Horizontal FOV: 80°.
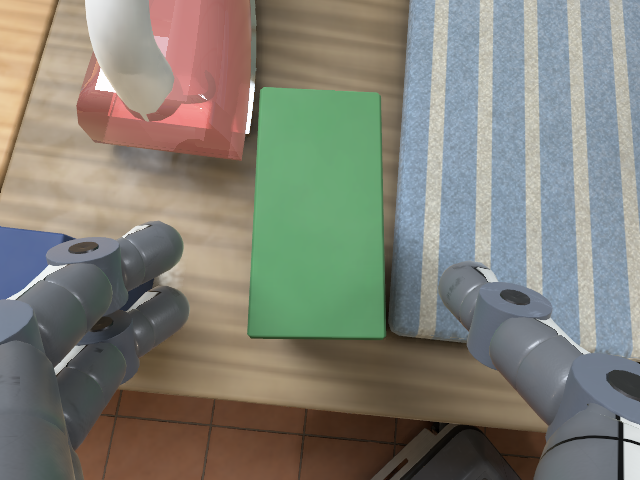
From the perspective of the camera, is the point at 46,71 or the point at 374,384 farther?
the point at 46,71

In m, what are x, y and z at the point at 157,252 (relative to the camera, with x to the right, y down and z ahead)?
(-0.046, 0.004, 0.109)

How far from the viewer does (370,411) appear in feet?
0.93

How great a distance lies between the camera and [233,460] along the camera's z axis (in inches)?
39.71

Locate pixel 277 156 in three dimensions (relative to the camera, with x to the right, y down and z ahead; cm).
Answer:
(-1.7, -3.3, 14.9)

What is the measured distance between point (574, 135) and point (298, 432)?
0.97 m

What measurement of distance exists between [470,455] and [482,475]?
0.135ft

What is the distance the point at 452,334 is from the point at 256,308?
0.19 m

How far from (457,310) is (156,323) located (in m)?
0.09

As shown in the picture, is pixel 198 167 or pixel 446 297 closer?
pixel 446 297

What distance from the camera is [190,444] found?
1.01 meters

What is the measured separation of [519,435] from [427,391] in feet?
3.30

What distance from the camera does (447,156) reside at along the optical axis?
30.5cm

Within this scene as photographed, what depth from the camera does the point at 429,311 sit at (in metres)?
0.28

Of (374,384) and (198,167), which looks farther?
(198,167)

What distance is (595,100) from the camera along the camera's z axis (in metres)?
0.33

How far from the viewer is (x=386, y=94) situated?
1.111 ft

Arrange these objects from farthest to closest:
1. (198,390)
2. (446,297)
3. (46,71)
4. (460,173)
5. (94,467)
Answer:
(94,467) → (46,71) → (460,173) → (198,390) → (446,297)

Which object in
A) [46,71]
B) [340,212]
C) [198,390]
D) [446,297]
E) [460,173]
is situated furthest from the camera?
[46,71]

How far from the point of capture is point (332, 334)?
13.6 cm

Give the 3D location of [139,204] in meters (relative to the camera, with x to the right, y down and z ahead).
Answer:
(-0.144, -0.028, 0.305)

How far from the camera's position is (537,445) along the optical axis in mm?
1063

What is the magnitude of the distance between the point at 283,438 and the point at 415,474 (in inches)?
13.95
